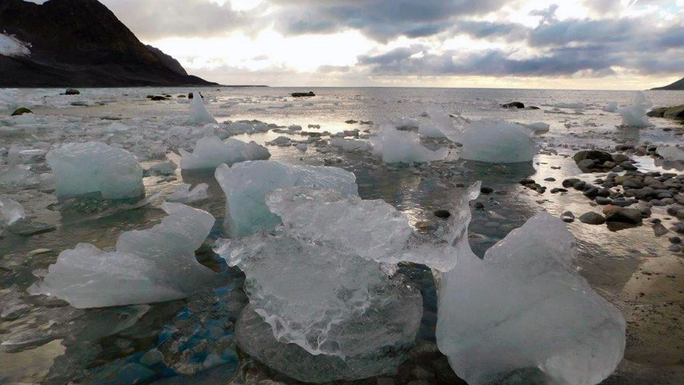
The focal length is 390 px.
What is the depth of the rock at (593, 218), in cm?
342.2
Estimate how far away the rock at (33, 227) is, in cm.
314.6
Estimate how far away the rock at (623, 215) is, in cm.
340.2
